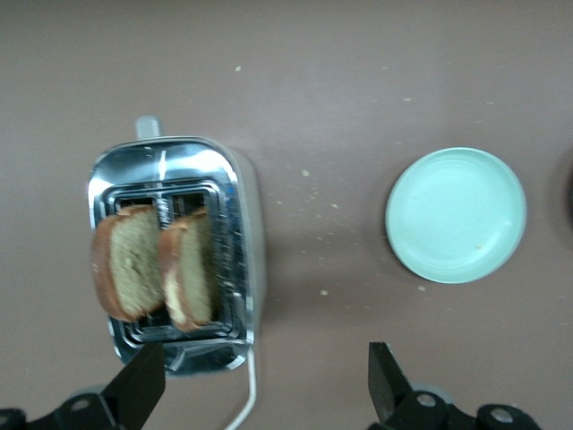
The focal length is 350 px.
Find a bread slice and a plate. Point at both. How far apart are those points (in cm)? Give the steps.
Bread slice: at (124, 245), depth ≈ 31.6 cm
Plate: at (457, 210), depth ≈ 51.3 cm
Gap across the image ≈ 40.3 cm
Depth gap = 51.3 - 31.6 = 19.7 cm
Distance = √(gap across the image² + depth gap²) = √(40.3² + 19.7²) = 44.9 cm
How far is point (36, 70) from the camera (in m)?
0.496
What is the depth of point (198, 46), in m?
0.490
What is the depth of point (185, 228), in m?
0.329
